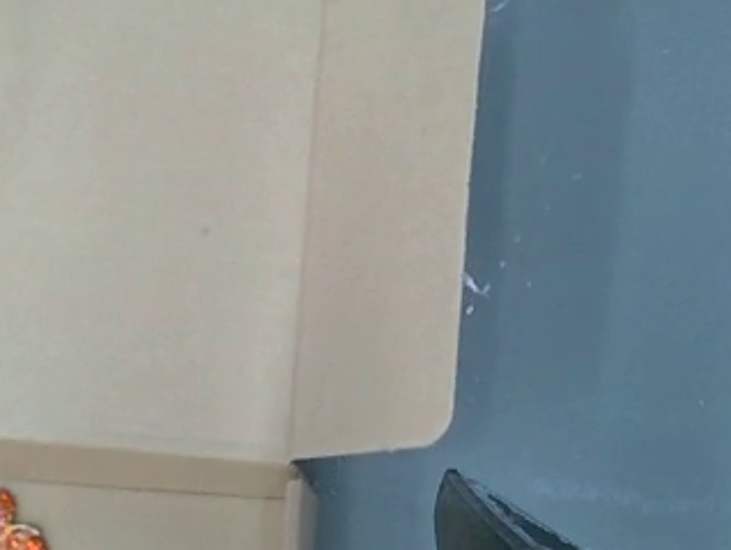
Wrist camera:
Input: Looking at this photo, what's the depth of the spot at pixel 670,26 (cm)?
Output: 40.3 cm
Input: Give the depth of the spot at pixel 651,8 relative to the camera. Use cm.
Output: 40.5 cm
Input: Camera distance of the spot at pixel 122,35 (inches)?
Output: 13.2 in
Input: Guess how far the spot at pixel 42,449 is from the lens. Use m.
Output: 0.314 m
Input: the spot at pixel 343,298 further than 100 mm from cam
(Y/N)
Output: Y
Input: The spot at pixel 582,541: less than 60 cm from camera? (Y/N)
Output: Y
